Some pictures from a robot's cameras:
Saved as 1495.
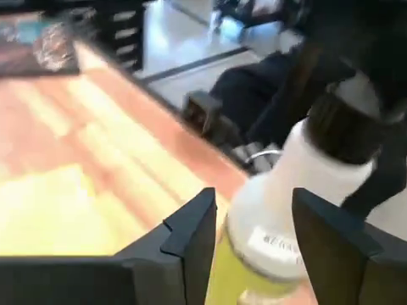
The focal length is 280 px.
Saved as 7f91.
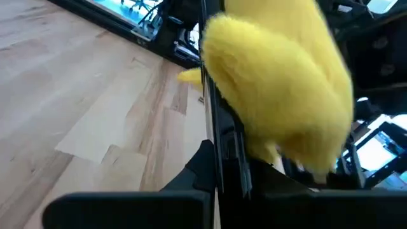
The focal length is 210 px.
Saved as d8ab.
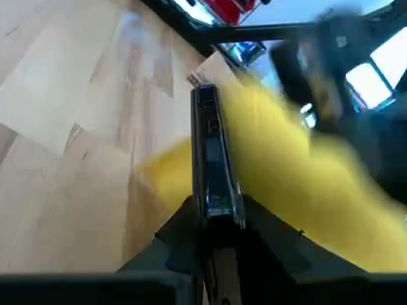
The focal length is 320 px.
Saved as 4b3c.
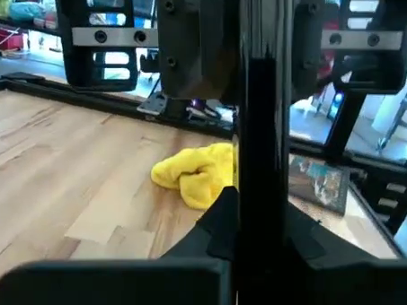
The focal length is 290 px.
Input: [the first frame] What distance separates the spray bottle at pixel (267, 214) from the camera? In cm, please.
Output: The depth at the spray bottle at pixel (267, 214) is 13.9 cm.
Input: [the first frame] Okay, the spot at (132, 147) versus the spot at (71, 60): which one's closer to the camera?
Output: Between the spot at (132, 147) and the spot at (71, 60), the one closer to the camera is the spot at (132, 147).
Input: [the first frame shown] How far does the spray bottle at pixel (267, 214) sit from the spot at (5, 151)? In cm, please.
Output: As the crow flies, the spot at (5, 151) to the spray bottle at pixel (267, 214) is 31.2 cm.
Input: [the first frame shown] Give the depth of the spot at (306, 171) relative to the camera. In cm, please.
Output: The depth at the spot at (306, 171) is 11.4 cm.
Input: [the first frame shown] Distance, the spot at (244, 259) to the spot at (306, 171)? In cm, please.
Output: Measured in 3D, the distance from the spot at (244, 259) to the spot at (306, 171) is 6.5 cm.
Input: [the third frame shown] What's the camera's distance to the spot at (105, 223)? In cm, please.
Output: The distance from the camera to the spot at (105, 223) comes out to 16.6 cm.
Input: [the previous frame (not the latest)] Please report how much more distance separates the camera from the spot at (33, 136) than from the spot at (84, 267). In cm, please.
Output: Taking the spot at (84, 267) as the reference, the spot at (33, 136) is farther away by 2.4 cm.
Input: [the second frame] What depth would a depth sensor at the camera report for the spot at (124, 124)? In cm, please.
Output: The z-distance from the camera to the spot at (124, 124) is 27.3 cm.
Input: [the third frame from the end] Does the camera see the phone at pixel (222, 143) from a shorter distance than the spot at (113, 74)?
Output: yes
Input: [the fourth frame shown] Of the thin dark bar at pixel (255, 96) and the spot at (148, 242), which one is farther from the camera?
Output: Between the thin dark bar at pixel (255, 96) and the spot at (148, 242), the one that lies farther from the camera is the spot at (148, 242).
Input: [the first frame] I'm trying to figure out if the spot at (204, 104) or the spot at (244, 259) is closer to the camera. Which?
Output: Between the spot at (204, 104) and the spot at (244, 259), the one closer to the camera is the spot at (244, 259).
